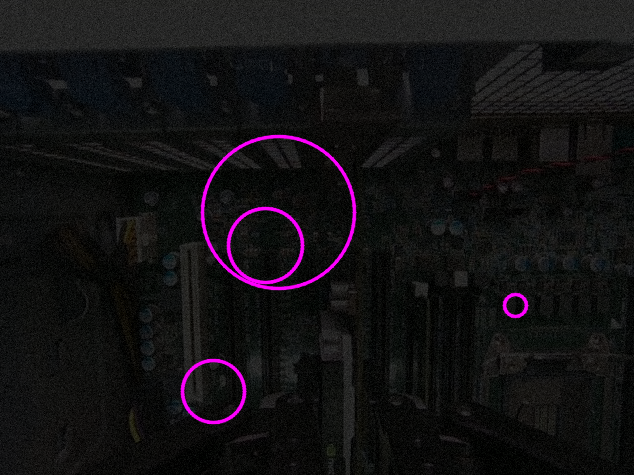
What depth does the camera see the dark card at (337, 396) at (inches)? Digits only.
5.2
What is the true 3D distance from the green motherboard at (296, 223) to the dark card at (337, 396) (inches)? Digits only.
4.1
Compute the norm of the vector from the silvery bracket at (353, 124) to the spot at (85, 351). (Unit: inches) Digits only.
6.5
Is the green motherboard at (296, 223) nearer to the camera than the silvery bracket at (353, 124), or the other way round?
silvery bracket
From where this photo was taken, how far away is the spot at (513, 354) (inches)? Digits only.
8.5
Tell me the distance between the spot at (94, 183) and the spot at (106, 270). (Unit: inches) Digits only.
2.2
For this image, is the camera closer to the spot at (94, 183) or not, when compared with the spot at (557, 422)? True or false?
true
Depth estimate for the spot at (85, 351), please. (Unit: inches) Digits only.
7.2
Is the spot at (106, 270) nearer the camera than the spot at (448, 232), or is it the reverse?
spot at (106, 270)
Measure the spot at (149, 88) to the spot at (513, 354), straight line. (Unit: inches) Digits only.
8.6
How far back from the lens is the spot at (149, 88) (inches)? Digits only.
4.0
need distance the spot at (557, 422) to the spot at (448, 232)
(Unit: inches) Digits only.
5.0
